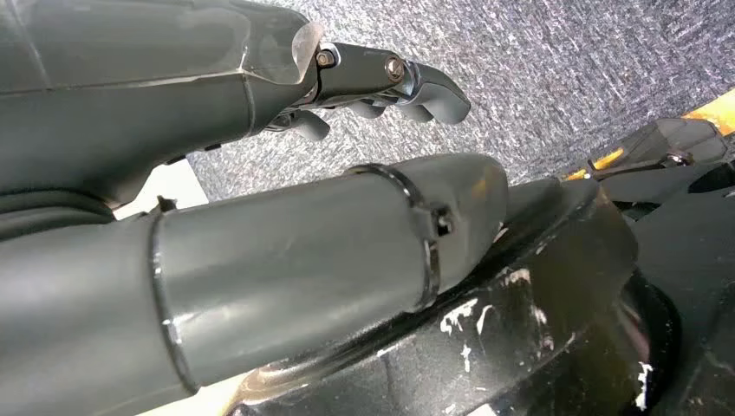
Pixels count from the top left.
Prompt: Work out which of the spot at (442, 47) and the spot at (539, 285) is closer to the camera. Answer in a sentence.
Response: Looking at the spot at (442, 47) and the spot at (539, 285), what sits nearer the lens is the spot at (539, 285).

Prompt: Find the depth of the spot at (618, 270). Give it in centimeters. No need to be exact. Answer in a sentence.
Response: From the lens, the spot at (618, 270) is about 8cm away.

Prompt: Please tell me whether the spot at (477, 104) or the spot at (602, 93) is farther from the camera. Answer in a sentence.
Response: Looking at the spot at (477, 104) and the spot at (602, 93), the one further back is the spot at (477, 104).

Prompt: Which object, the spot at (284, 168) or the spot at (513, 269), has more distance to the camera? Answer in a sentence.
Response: Seen from the camera, of the spot at (284, 168) and the spot at (513, 269) the further one is the spot at (284, 168).

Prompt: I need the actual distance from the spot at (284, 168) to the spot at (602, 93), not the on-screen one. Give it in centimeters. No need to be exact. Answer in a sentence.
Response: The distance of the spot at (284, 168) from the spot at (602, 93) is about 72cm.

